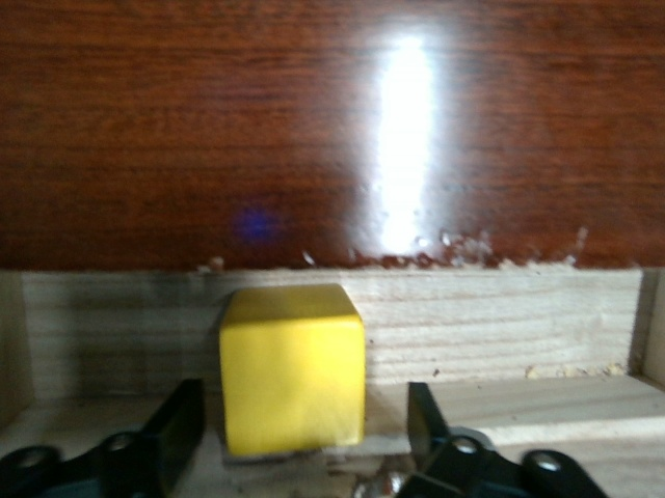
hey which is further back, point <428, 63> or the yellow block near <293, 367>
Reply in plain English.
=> It would be the yellow block near <293, 367>.
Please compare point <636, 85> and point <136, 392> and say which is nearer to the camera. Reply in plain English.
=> point <636, 85>
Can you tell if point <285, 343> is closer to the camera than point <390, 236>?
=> No
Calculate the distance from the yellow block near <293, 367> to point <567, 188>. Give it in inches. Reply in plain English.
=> About 3.8 in, straight-line.
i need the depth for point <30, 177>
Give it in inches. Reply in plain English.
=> Approximately 3.3 in.
